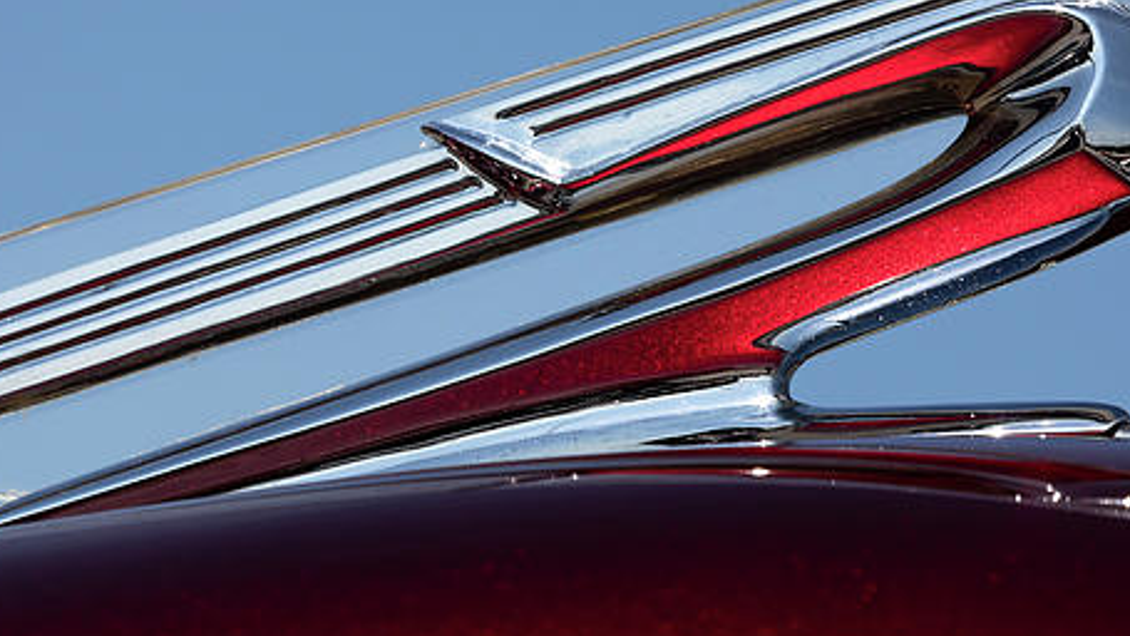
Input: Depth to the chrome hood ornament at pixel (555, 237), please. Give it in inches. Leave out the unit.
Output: 20
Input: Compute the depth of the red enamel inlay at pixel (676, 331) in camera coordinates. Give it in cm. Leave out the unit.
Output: 50
